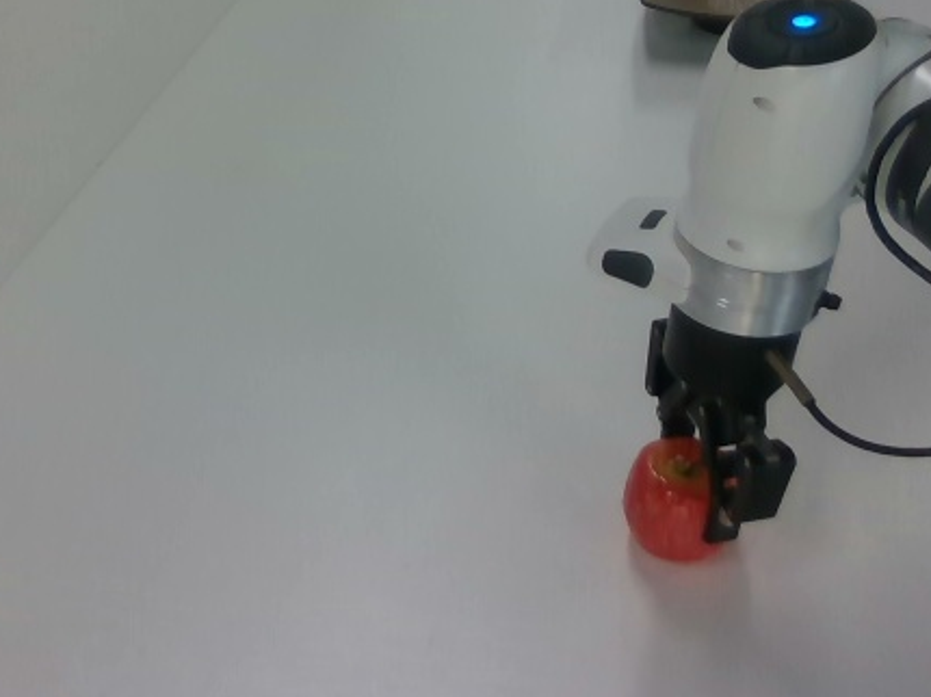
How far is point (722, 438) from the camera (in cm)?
80.4
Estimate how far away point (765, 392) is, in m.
0.78
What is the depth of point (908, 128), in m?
0.69
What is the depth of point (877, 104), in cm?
70.4
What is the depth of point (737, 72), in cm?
67.3
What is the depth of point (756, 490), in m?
0.78
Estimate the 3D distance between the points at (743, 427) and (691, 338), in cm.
6.8
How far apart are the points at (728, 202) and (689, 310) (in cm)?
8.1
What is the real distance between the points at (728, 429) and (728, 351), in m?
0.06
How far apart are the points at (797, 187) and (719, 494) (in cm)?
23.1
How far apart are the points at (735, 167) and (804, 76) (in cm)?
6.1
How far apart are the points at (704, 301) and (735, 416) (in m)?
0.09
